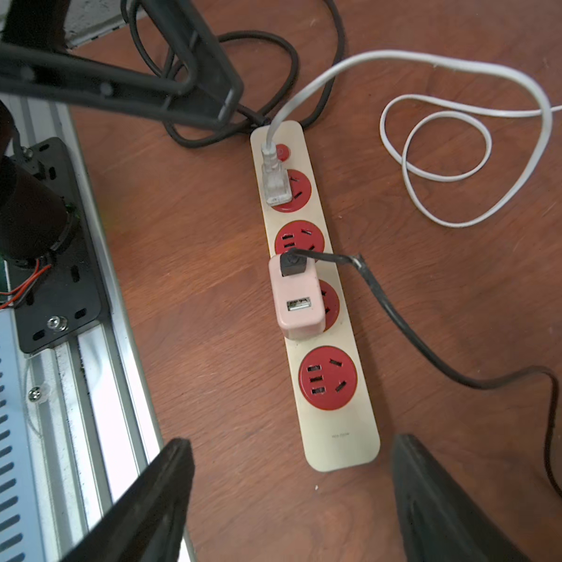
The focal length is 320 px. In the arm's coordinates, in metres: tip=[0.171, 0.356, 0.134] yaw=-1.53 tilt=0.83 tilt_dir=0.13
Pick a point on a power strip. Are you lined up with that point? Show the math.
Power strip: pixel (342, 439)
Going straight down, the gripper lands at: (311, 429)
Error right in the image ≈ 0.018 m
Error up in the image ≈ -0.005 m
Image right, in the arm's axes = (cos(yaw), sin(yaw)) = (cos(-1.53), sin(-1.53)) = (0.041, -0.999)
Image up, in the arm's axes = (-sin(yaw), cos(yaw)) = (0.999, 0.041)
Move = error right × image right + error up × image up = 0.018 × (0.041, -0.999) + (-0.005) × (0.999, 0.041) = (-0.004, -0.018) m
Goal = tip + move = (0.171, 0.356) + (-0.004, -0.018) = (0.167, 0.338) m
Length of the move = √((-0.004)² + (-0.018)²) = 0.018 m
Lined up (within 0.02 m)? 0.018 < 0.02, so yes
